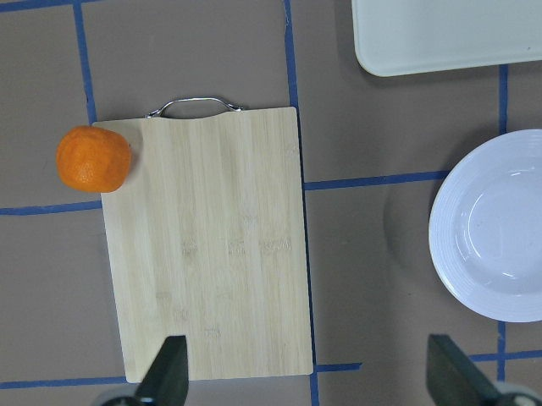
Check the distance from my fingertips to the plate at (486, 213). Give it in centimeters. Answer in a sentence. Measured from the fingertips, the plate at (486, 213) is 39.5 cm away.
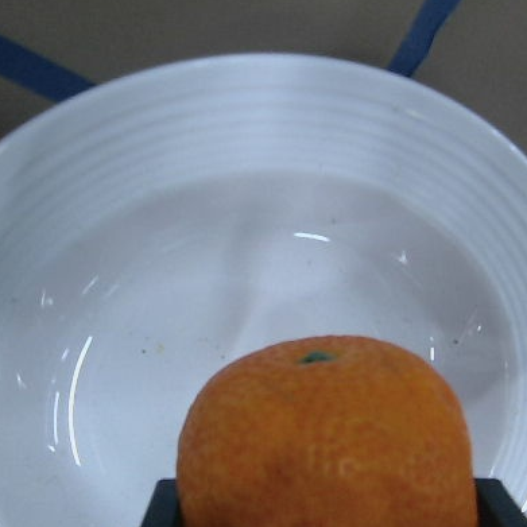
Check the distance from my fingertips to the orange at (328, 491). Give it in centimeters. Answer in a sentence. Measured from the fingertips, the orange at (328, 491) is 3.7 cm away.
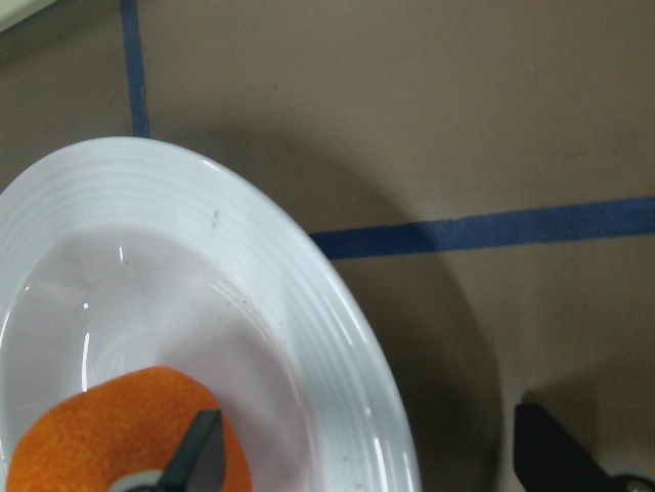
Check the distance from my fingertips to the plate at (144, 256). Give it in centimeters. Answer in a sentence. Measured from the fingertips, the plate at (144, 256) is 9.9 cm away.
